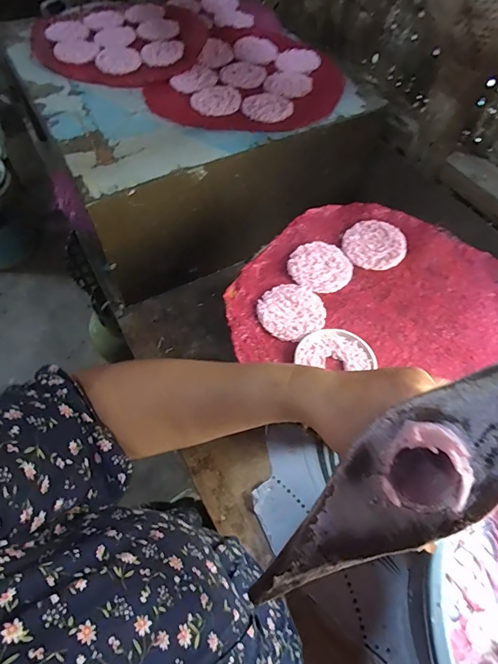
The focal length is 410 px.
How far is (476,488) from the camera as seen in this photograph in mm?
202

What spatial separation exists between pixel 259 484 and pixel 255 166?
48.5cm

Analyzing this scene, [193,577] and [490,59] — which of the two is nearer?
[193,577]

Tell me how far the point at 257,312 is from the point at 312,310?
0.067 metres

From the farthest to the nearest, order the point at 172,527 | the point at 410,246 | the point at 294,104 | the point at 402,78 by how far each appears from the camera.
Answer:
the point at 402,78, the point at 294,104, the point at 410,246, the point at 172,527

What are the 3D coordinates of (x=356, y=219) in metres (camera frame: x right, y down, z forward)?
(0.151, -0.158, 0.575)

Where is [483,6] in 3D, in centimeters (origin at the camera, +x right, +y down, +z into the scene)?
(28.5, -39.5, 49.6)

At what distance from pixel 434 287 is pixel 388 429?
361 mm

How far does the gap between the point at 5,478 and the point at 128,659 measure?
0.118 m

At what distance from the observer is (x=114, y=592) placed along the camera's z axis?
9.19 inches

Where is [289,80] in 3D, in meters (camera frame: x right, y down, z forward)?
(0.071, -0.443, 0.721)

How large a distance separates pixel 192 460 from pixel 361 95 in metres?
0.663

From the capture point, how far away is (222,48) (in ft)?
2.526

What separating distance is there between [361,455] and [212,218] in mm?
547

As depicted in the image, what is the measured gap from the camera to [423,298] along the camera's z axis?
515 mm

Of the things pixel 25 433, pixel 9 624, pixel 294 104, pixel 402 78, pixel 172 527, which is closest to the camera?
pixel 9 624

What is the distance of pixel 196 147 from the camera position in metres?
0.617

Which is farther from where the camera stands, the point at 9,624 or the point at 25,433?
the point at 25,433

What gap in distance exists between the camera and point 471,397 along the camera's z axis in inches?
8.00

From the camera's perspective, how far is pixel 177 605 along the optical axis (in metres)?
0.254

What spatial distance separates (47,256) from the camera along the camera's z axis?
1.767 metres

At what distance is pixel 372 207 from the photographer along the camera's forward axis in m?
0.580

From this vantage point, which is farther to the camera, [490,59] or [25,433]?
[490,59]
